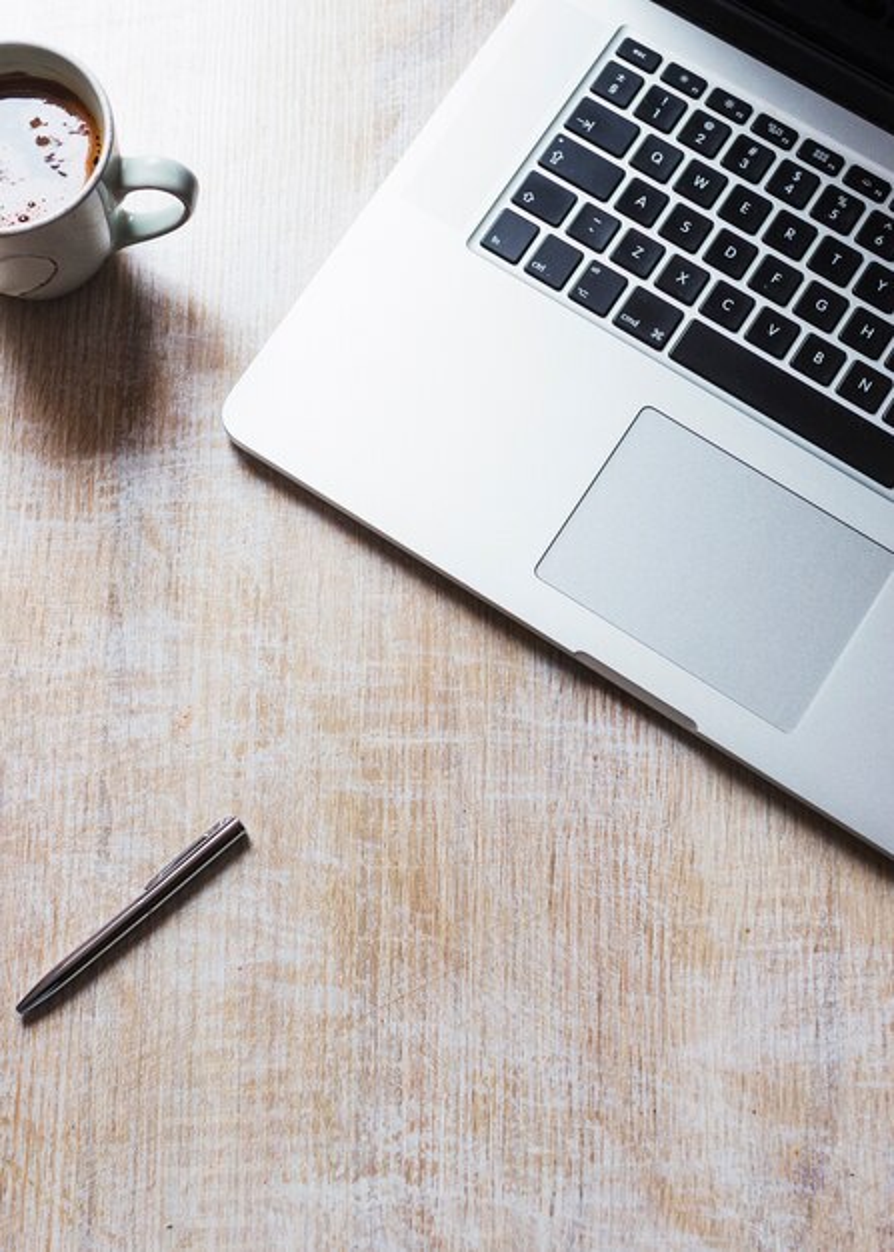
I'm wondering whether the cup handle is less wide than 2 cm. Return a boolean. False
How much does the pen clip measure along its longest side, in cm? The estimated length of the pen clip is 4.1 cm.
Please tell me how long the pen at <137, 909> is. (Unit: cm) From one end to the other, the pen at <137, 909> is roughly 10.8 cm.
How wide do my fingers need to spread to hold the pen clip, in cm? The span of the pen clip from edge to edge is 0.3 cm.
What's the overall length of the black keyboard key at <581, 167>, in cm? The maximum extent of the black keyboard key at <581, 167> is roughly 3.0 cm.
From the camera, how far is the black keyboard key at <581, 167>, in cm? From the lens, the black keyboard key at <581, 167> is about 83.8 cm away.
